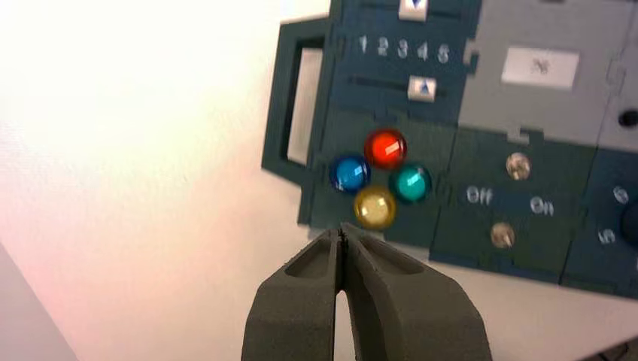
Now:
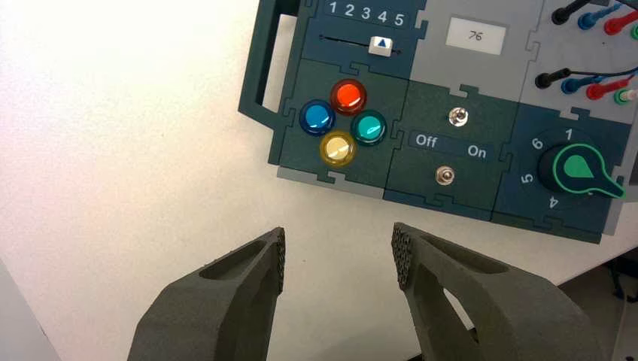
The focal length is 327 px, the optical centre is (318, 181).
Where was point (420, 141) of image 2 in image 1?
[472, 197]
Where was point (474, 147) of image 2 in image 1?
[538, 203]
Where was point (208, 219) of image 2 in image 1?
[238, 264]
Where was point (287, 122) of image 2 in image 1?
[316, 177]
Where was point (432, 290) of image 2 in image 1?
on the gripper
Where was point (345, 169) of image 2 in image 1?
[384, 229]
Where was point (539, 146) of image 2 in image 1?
[624, 198]
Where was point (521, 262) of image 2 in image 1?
[592, 313]
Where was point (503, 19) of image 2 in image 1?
[576, 45]
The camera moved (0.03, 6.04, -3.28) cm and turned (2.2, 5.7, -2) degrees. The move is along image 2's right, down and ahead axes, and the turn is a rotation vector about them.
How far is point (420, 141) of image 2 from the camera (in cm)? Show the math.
In image 1: (472, 197)
Lens distortion: small
Without the rotation = (472, 197) rotated by (-2.2, -5.7, 2) degrees = (433, 213)
Disparity in y = 213 - 141 = 72 px
Pixels from centre = 213 - 181 = 32 px
Depth = (focal length * move down - pixels from centre * move ahead) / disparity = (327 * 6.04 - 32 * (-3.28)) / 72 = (1975.08 - (-104.96)) / 72 = 2080.04 / 72 = 28.9 cm
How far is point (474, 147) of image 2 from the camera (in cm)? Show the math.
In image 1: (538, 203)
Lens distortion: small
Without the rotation = (538, 203) rotated by (-2.2, -5.7, 2) degrees = (493, 221)
Disparity in y = 221 - 147 = 74 px
Pixels from centre = 221 - 181 = 40 px
Depth = (focal length * move down - pixels from centre * move ahead) / disparity = (327 * 6.04 - 40 * (-3.28)) / 74 = (1975.08 - (-131.2)) / 74 = 2106.28 / 74 = 28.5 cm
